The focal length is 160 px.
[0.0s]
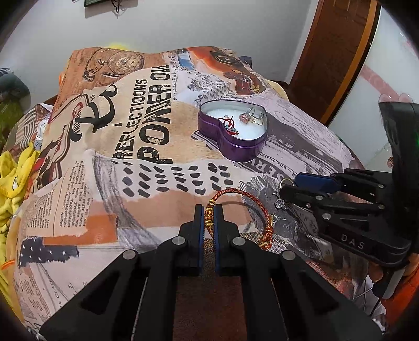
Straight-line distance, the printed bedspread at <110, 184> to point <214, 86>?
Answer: 26.6 centimeters
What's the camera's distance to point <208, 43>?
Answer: 112.7 centimeters
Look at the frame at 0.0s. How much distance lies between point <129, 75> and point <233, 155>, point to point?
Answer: 27.4 centimeters
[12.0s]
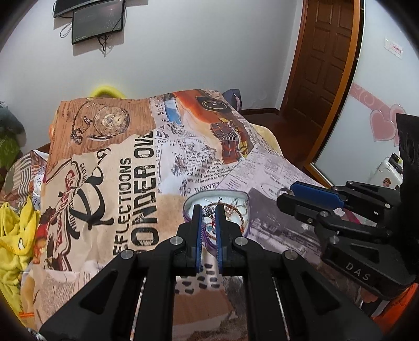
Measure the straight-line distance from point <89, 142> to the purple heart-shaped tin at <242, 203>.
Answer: 43.6 centimeters
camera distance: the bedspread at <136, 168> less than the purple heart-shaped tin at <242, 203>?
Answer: no
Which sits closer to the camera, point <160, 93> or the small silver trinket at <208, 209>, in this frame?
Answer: the small silver trinket at <208, 209>
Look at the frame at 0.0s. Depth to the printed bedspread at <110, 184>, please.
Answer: 12.2 centimeters
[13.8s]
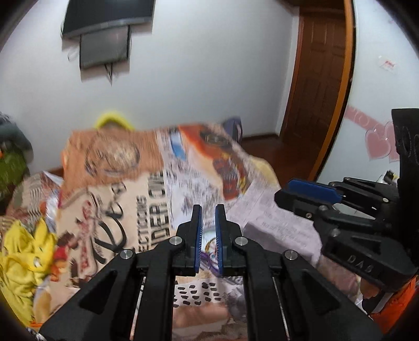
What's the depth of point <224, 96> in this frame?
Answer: 151.6 centimeters
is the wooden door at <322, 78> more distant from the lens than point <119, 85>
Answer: yes
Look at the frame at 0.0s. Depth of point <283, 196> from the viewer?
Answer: 15.9 centimeters
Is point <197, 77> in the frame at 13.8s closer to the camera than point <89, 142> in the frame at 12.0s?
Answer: no
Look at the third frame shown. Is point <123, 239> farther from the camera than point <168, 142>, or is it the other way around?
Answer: point <168, 142>
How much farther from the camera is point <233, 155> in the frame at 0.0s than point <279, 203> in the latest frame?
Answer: 5.9 centimeters
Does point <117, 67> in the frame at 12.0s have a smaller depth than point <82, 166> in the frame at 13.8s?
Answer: no
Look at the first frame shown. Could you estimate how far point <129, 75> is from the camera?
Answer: 26.3 centimeters
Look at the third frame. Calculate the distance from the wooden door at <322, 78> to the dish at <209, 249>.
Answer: 200.8 centimeters
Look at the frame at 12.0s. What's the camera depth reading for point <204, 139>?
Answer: 40.5 centimeters
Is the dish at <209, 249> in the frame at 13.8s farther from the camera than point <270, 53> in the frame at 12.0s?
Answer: no
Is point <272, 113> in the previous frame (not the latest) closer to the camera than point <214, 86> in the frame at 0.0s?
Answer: no
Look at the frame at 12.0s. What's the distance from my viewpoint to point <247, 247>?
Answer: 7.3 centimeters
